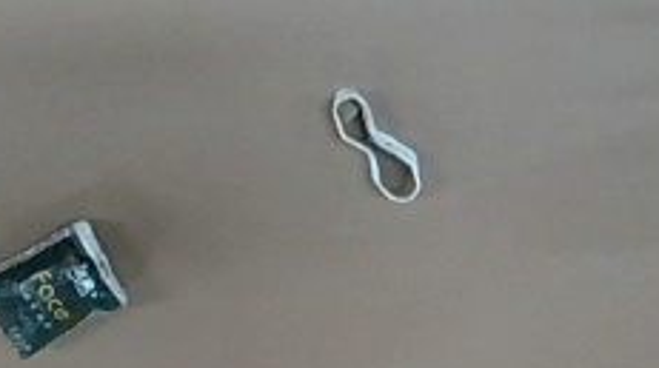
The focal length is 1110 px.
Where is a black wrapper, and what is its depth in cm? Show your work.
Pixel: (47, 286)
Edges: (25, 251), (70, 330)
Span in the image = sqrt((70 - 25)^2 + (330 - 251)^2) = 91 px
Physical span: about 5.3 cm
Depth = focal length * physical span / span in the image = 1110 * 5.3 / 91 = 64.6 cm
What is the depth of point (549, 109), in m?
0.618
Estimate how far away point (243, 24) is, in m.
0.611
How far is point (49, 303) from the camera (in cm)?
62.7
